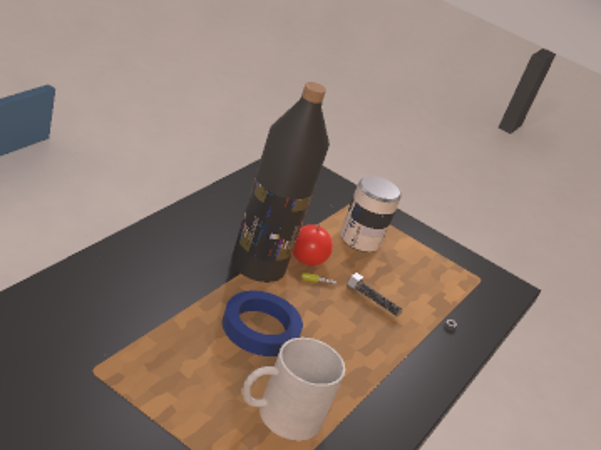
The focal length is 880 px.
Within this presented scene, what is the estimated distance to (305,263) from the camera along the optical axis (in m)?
1.386

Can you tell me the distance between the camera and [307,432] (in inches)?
42.68

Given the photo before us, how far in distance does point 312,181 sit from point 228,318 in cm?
22.9

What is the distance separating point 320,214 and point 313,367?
1.535ft

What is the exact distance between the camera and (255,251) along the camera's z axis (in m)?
1.308

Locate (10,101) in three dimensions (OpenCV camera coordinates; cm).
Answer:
(-93.7, -40.1, 282.1)

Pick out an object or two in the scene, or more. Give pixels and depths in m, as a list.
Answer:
- mug (293,397): 1.050 m
- can (370,213): 1.439 m
- bottle (282,188): 1.245 m

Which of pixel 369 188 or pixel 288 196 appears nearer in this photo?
pixel 288 196

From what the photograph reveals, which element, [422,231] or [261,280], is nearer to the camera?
[261,280]

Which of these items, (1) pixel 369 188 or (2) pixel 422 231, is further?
(2) pixel 422 231

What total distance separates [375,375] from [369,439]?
12.4 centimetres

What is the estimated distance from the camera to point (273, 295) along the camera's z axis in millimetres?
1277

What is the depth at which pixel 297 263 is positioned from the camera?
55.22 inches

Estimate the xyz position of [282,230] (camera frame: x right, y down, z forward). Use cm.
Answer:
(-2.7, 0.7, 128.4)

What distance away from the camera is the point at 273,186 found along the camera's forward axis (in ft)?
4.092

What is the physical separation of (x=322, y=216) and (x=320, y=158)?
1.044 feet

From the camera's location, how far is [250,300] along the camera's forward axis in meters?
1.255

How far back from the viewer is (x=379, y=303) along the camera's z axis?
1358 millimetres
